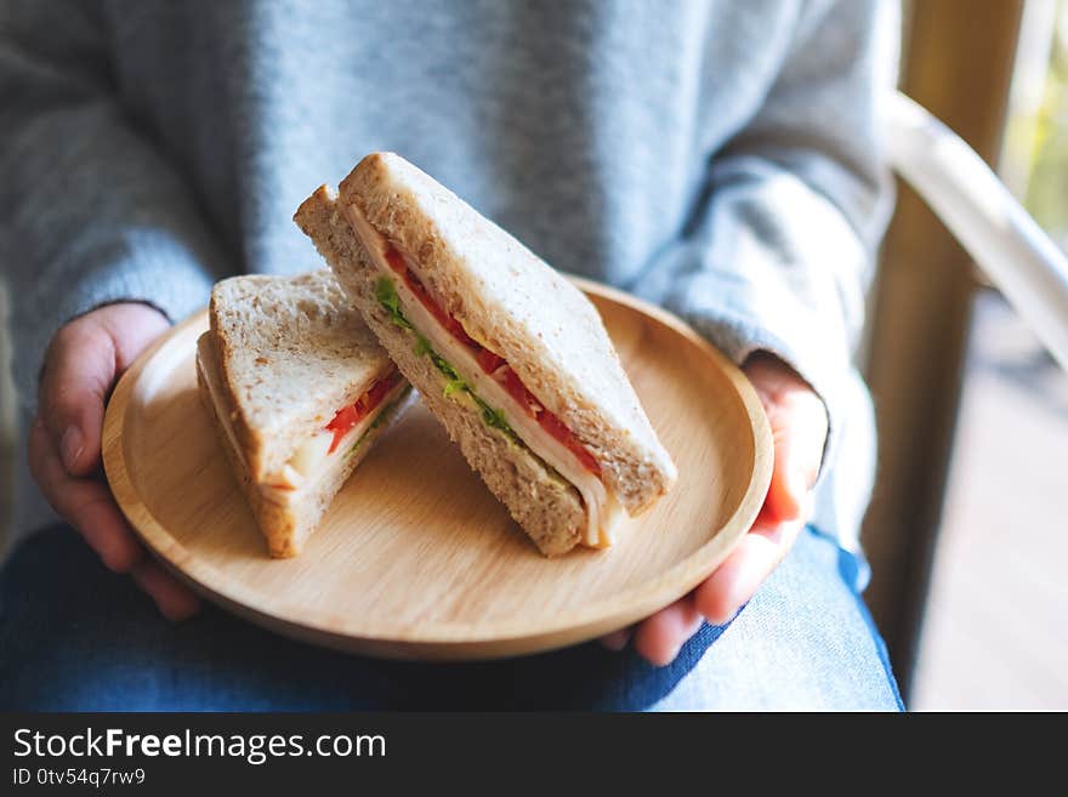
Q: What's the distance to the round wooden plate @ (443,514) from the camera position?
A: roughly 535 mm
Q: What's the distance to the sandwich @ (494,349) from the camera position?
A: roughly 526 mm
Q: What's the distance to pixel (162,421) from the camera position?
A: roughly 568 mm
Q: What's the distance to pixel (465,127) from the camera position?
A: roughly 660 mm
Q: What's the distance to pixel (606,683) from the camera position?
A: roughly 520 mm
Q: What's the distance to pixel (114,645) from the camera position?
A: roughly 515 mm
